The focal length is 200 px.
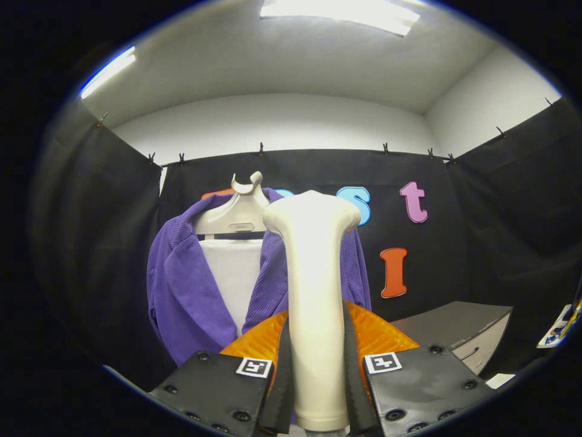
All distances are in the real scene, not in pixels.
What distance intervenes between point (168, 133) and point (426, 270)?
2.280 meters

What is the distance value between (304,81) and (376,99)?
31.67 inches

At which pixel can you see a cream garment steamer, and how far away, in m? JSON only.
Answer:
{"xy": [315, 291], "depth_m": 0.109}

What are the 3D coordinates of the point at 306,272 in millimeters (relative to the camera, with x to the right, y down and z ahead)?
(9, 38, 119)

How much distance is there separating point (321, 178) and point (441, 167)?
35.69 inches

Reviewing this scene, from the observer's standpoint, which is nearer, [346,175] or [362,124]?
[346,175]

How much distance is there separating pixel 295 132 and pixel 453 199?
4.205 feet

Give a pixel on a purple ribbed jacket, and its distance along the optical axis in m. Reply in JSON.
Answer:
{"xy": [187, 285], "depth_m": 0.287}

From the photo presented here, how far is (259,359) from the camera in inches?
2.69

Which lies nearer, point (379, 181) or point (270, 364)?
point (270, 364)

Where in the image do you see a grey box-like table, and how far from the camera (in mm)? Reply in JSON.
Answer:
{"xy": [460, 331], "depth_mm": 331}

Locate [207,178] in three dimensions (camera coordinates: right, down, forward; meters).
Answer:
(-0.513, -0.276, 1.117)

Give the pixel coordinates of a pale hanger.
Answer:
[239,212]

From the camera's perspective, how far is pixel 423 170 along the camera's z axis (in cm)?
107.6

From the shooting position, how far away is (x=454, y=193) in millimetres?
1009

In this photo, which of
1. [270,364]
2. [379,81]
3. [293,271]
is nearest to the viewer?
[270,364]

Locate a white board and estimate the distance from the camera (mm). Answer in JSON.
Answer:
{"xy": [234, 273], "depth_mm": 317}

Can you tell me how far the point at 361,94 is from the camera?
5.208 feet

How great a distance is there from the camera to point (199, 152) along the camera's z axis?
4.261 feet

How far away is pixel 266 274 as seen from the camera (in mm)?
303

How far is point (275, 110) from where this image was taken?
1.492m

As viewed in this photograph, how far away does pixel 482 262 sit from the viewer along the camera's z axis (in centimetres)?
78.3
